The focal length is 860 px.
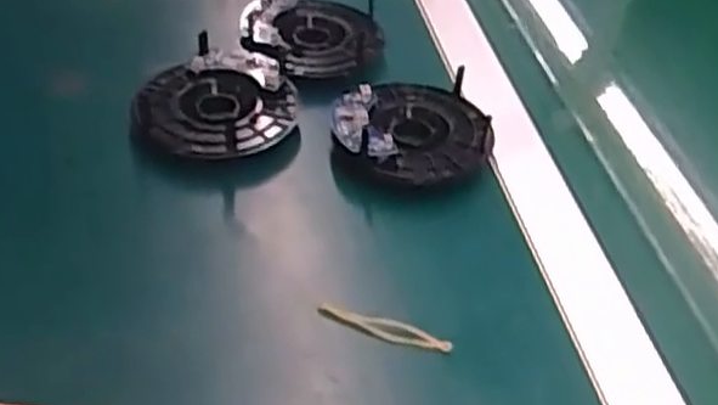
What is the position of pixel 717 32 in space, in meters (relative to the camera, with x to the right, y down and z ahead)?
(0.429, -0.203, 0.989)

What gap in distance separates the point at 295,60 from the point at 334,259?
176 mm

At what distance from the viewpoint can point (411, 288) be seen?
17.96 inches

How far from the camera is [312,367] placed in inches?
16.54

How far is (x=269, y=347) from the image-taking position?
1.402ft

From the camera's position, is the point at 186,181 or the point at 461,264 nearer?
the point at 461,264

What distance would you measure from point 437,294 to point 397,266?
30 millimetres

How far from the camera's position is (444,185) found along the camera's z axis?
0.510 metres

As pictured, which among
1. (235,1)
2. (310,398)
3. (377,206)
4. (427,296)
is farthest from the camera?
(235,1)

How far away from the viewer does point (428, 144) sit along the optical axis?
534mm

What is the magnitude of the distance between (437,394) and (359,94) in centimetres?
20.7

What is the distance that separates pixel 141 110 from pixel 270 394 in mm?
209

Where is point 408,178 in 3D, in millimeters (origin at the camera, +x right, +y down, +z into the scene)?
(30, -15, 514)

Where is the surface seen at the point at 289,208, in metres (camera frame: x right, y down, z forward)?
(-0.040, 0.003, 0.501)

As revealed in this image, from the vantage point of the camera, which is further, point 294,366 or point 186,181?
point 186,181

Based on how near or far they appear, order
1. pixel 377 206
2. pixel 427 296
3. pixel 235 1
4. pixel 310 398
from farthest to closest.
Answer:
pixel 235 1, pixel 377 206, pixel 427 296, pixel 310 398

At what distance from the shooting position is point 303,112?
56.6cm

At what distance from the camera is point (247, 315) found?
17.31 inches

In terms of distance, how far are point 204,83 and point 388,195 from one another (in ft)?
0.495

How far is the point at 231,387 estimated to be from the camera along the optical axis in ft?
1.346

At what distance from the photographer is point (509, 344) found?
43.3cm

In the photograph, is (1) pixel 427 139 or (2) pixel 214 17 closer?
(1) pixel 427 139

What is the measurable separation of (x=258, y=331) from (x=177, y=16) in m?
0.375
